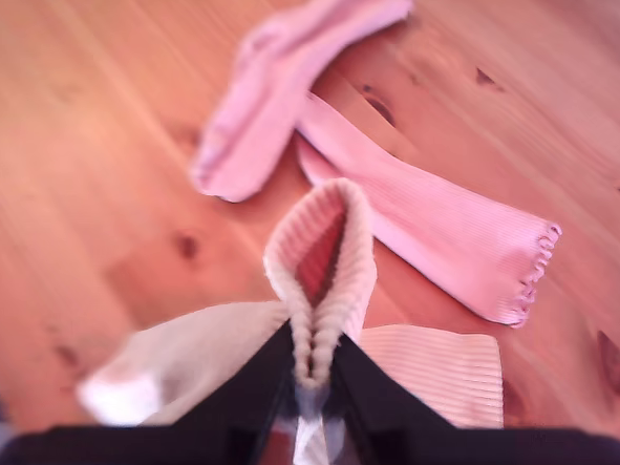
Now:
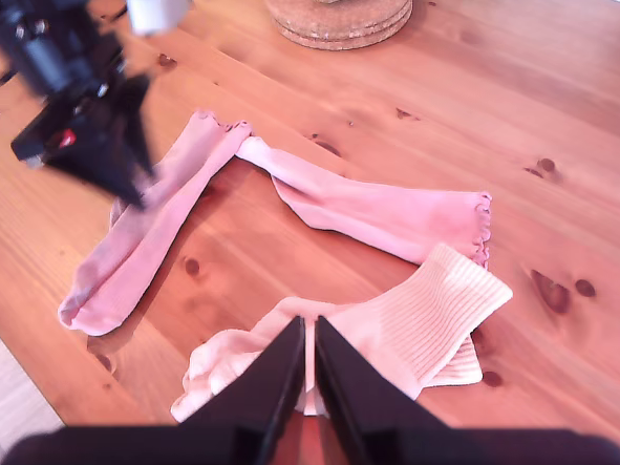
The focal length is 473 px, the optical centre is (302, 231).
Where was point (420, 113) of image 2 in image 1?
[505, 82]
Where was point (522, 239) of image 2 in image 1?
[596, 288]
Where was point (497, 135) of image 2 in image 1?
[595, 135]
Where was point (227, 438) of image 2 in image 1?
on the gripper
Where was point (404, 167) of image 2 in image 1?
[471, 157]
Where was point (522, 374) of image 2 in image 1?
hidden
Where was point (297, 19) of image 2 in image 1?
out of view
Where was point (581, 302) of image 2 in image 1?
out of view
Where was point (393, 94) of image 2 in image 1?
[476, 47]
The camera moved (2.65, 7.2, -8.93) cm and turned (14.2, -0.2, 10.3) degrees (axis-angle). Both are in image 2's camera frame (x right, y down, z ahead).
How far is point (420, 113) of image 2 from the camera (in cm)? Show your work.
In image 1: (505, 82)
Lens distortion: small
With the camera's turn undone = (505, 82) rotated by (-14.2, 0.2, -10.3) degrees = (478, 171)
Disparity in x = 478 - 420 = 58 px
Pixels from centre = 478 - 302 = 176 px
Depth = (focal length * move right - pixels from centre * move ahead) / disparity = (473 * 2.65 - 176 * (-8.93)) / 58 = (1253.45 - (-1571.68)) / 58 = 2825.13 / 58 = 48.7 cm
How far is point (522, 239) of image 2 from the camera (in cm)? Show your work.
In image 1: (596, 288)
Lens distortion: small
With the camera's turn undone = (596, 288) rotated by (-14.2, 0.2, -10.3) degrees = (629, 354)
Disparity in y = 354 - 239 = 115 px
Pixels from centre = 354 - 231 = 123 px
Depth = (focal length * move down - pixels from centre * move ahead) / disparity = (473 * 7.2 - 123 * (-8.93)) / 115 = (3405.6 - (-1098.39)) / 115 = 4503.99 / 115 = 39.2 cm
